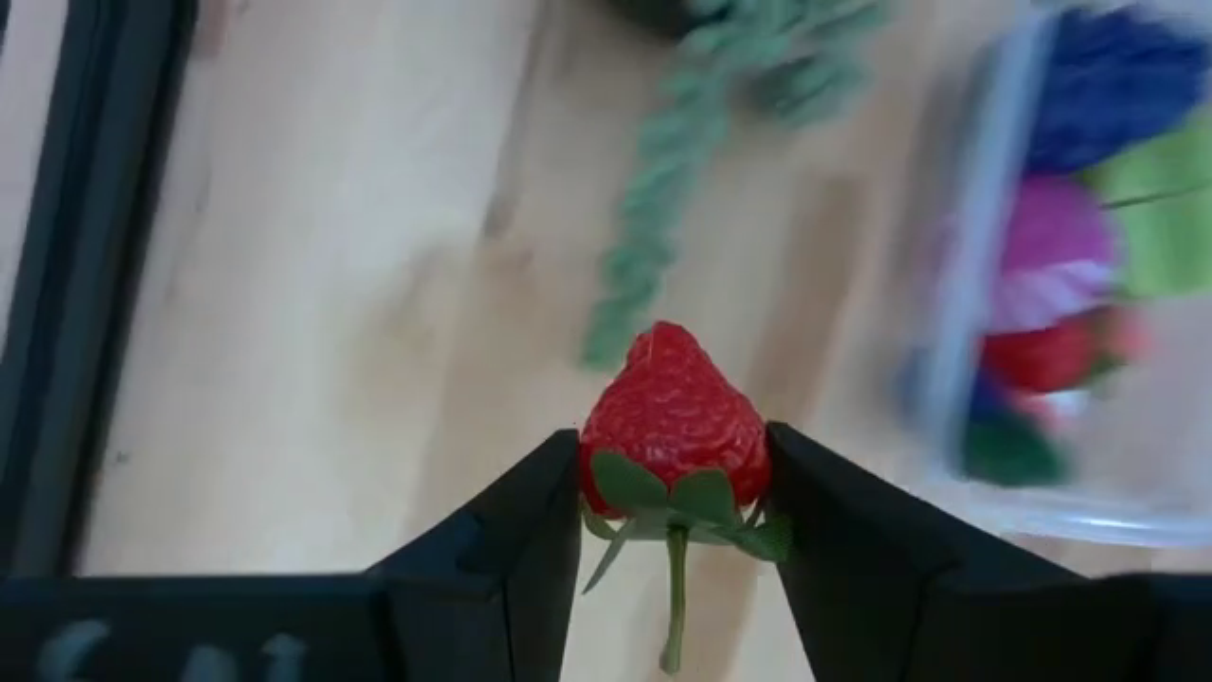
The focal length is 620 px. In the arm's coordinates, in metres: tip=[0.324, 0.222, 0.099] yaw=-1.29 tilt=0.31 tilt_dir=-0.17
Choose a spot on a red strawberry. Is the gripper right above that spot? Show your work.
Red strawberry: at (671, 417)
Spot straight below the gripper: (668, 454)
Gap right in the image ≈ -0.003 m
Gap up in the image ≈ 0.010 m
Image right, in the arm's axes = (cos(yaw), sin(yaw)) = (cos(-1.29), sin(-1.29)) = (0.277, -0.961)
Image up, in the arm's axes = (-sin(yaw), cos(yaw)) = (0.961, 0.277)
Move = gap right × image right + gap up × image up = -0.003 × (0.277, -0.961) + 0.010 × (0.961, 0.277) = (0.009, 0.006) m
Goal = tip + move = (0.324, 0.222) + (0.009, 0.006) = (0.333, 0.228) m
Length of the move = √(0.009² + 0.006²) = 0.011 m
Lined up (within 0.02 m)? 0.011 < 0.02, so yes
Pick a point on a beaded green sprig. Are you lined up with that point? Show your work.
Beaded green sprig: at (798, 95)
Spot straight below the gripper: (668, 454)
Gap right in the image ≈ 0.056 m
Gap up in the image ≈ 0.090 m
Image right, in the arm's axes = (cos(yaw), sin(yaw)) = (cos(-1.29), sin(-1.29)) = (0.277, -0.961)
Image up, in the arm's axes = (-sin(yaw), cos(yaw)) = (0.961, 0.277)
Move = gap right × image right + gap up × image up = 0.056 × (0.277, -0.961) + 0.090 × (0.961, 0.277) = (0.102, -0.029) m
Goal = tip + move = (0.324, 0.222) + (0.102, -0.029) = (0.426, 0.193) m
Length of the move = √(0.102² + (-0.029)²) = 0.106 m
Lined up (within 0.02 m)? 0.106 ≥ 0.02, so no
